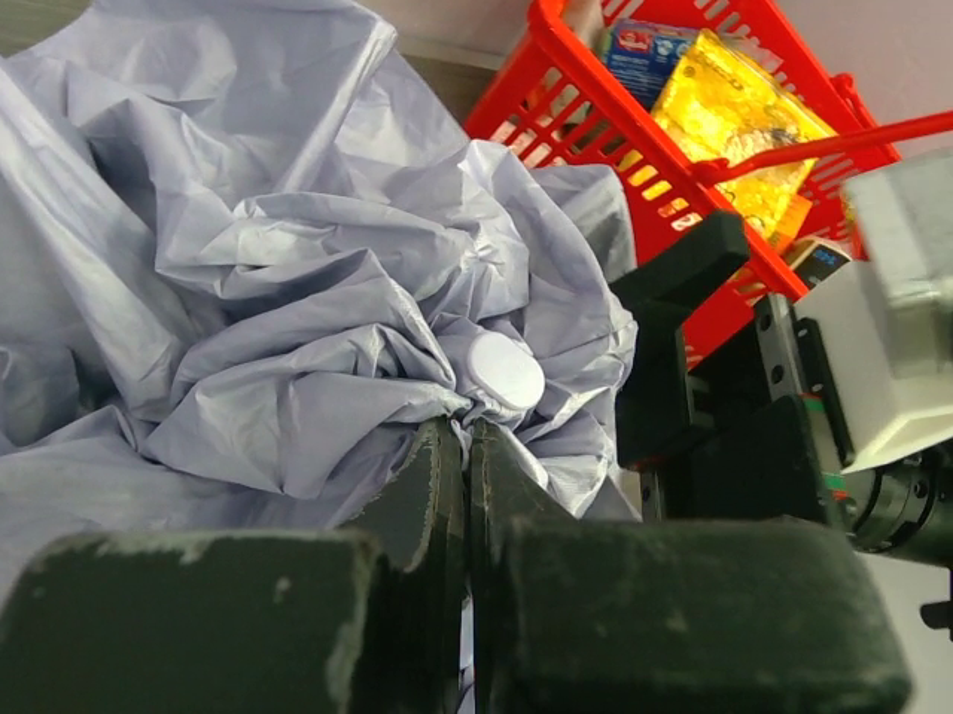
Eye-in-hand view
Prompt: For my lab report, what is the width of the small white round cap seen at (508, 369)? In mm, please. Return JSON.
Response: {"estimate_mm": 22}

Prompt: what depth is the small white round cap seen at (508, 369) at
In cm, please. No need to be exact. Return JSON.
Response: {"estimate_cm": 14}

